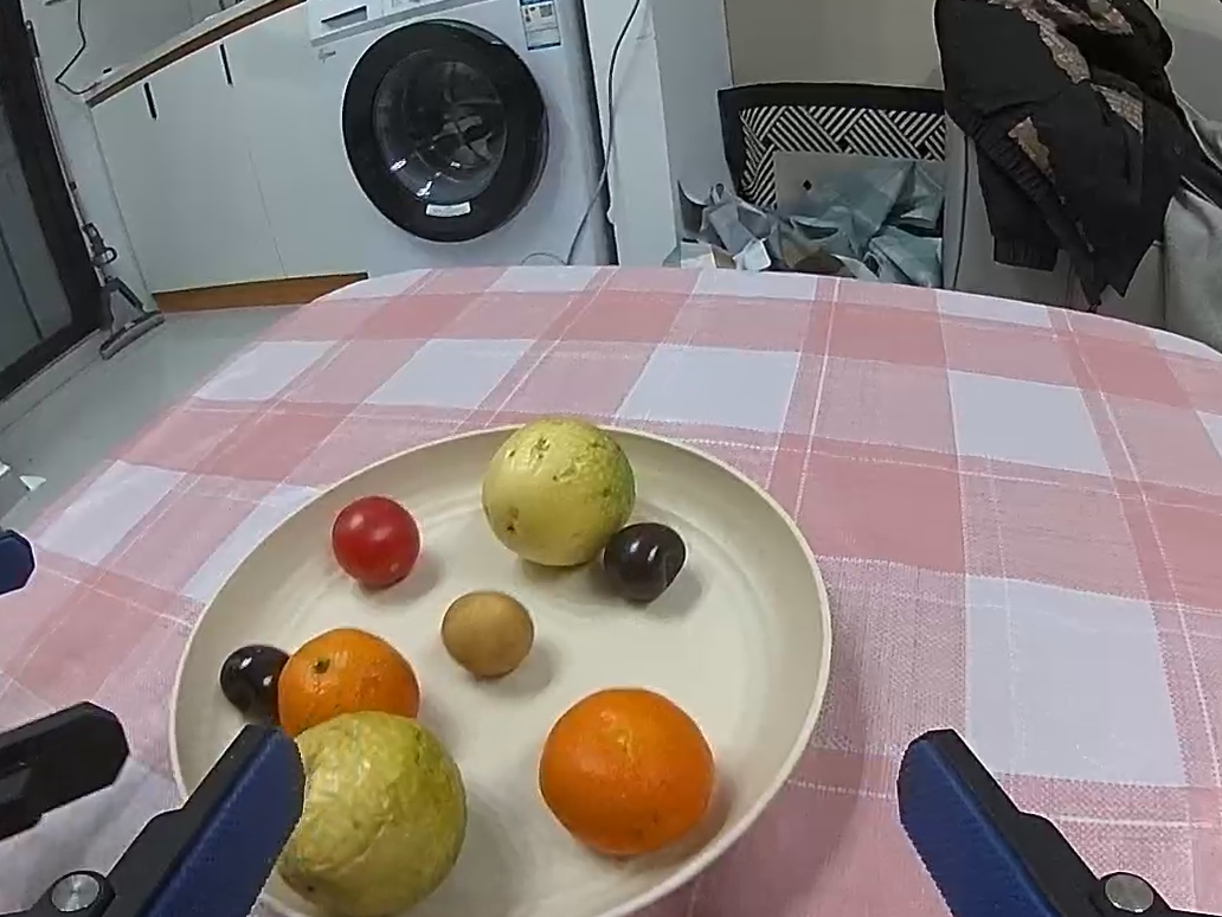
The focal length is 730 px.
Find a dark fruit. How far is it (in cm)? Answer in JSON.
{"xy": [642, 559], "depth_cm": 22.1}
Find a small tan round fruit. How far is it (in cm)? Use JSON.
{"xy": [484, 629], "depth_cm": 20.0}
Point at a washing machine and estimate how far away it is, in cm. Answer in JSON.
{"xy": [451, 52], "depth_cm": 111.8}
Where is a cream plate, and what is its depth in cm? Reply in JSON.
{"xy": [734, 640], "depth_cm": 21.3}
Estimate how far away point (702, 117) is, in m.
1.327
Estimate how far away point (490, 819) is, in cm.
18.0
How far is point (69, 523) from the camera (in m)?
0.331
